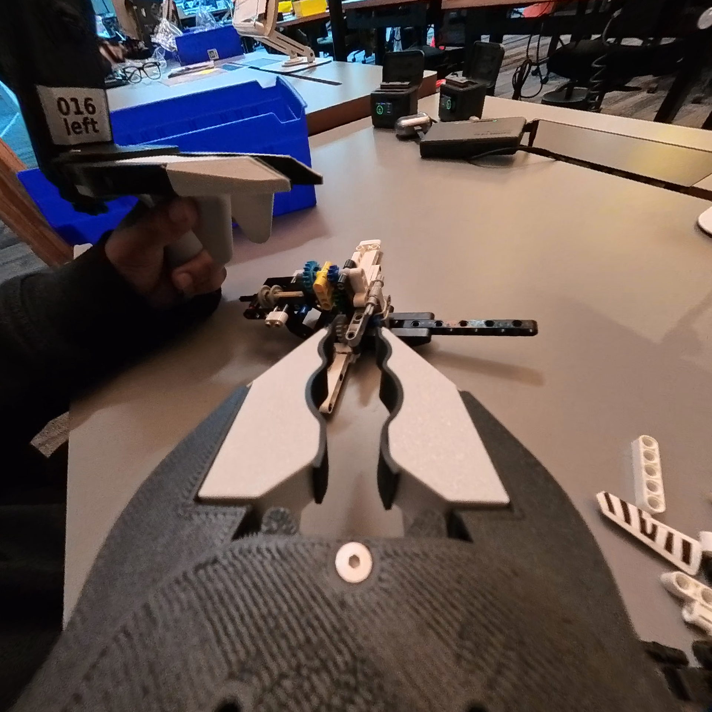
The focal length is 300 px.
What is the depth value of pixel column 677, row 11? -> 1072 mm.
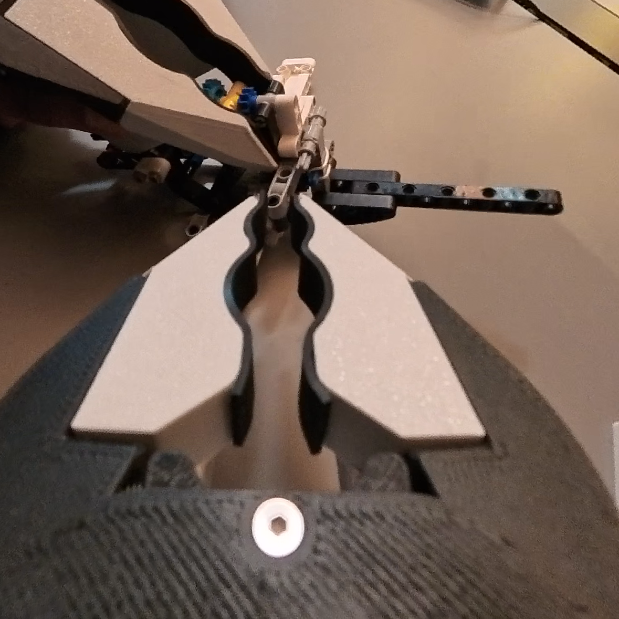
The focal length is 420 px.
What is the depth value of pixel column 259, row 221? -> 121 mm.
